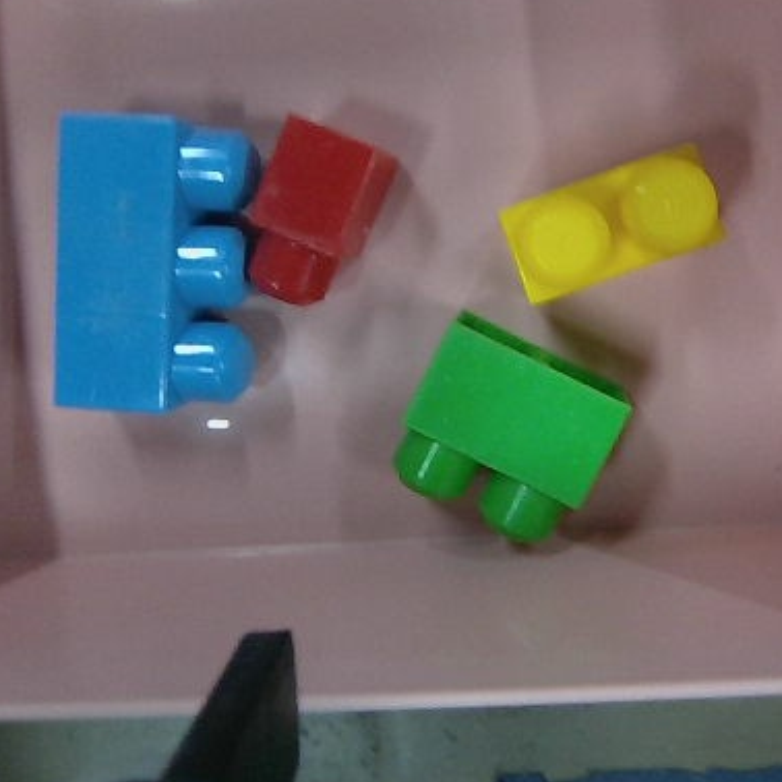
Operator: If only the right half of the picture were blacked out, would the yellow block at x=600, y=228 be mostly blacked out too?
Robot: yes
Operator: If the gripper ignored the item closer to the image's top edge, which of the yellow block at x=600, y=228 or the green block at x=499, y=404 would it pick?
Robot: the green block
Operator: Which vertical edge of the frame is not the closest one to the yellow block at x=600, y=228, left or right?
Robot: left
